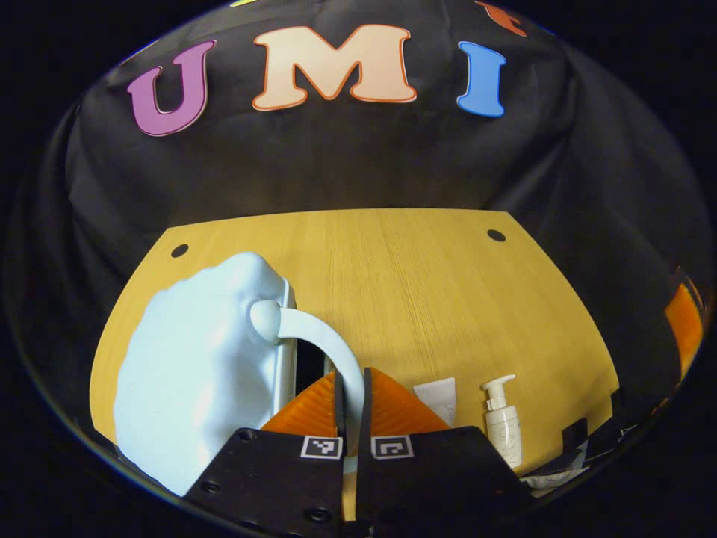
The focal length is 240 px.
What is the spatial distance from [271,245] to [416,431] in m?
0.50

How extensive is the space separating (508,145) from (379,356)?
2.231ft

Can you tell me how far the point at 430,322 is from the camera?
0.36 meters

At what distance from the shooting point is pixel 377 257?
0.47 m

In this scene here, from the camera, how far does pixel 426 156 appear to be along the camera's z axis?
0.52 metres

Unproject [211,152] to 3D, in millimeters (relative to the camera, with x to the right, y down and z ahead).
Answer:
(-353, -323, 432)

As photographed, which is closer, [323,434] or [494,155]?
[323,434]

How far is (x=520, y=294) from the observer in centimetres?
39.7

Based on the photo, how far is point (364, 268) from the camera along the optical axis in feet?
1.47

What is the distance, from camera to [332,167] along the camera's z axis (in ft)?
1.72

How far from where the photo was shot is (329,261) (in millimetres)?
464

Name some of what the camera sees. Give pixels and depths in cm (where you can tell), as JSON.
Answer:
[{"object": "pale blue suitcase", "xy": [202, 373]}, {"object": "suitcase handle", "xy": [329, 344], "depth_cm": 13.4}]

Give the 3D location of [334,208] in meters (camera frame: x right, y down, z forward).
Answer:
(-0.063, -0.184, 0.616)

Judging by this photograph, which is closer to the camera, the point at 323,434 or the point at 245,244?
the point at 323,434

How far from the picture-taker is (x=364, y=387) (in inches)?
4.43

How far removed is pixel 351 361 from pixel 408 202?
0.58 meters

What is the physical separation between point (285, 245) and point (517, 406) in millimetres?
554

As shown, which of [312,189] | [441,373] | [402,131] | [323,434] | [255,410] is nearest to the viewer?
[323,434]
